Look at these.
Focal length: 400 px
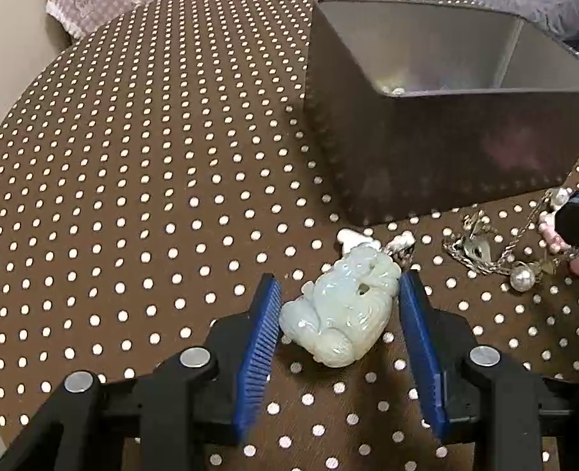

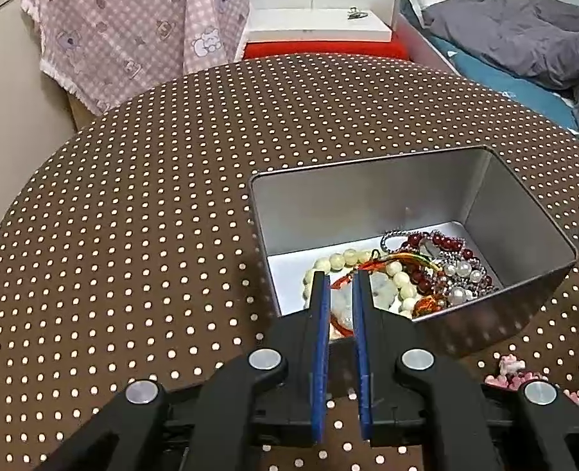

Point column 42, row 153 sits 0.888 meters from the camera.
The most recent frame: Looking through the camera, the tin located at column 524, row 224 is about 0.187 meters away.
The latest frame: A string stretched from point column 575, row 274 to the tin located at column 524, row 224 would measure 0.083 meters.
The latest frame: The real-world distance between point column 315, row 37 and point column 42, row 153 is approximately 0.995 meters.
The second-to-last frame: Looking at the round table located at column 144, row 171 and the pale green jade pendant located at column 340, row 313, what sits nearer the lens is the pale green jade pendant.
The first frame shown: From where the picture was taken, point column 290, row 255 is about 0.159 meters away.
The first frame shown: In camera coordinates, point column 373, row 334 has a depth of 0.117 meters.
